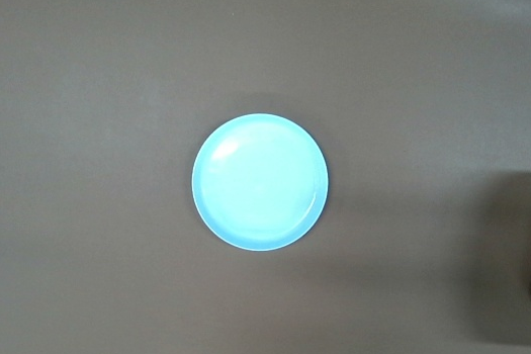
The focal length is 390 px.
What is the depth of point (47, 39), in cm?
52.4
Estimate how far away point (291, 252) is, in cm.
56.9
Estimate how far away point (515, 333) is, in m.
0.58
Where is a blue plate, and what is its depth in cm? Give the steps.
Position in the image: (259, 170)
Edges: (192, 182), (328, 182)
Apparent span = 328 − 192 = 136 px
True span ≈ 18.5 cm
Distance from the camera = focal length × true span ÷ apparent span = 390 × 18.5 ÷ 136 = 53.1 cm
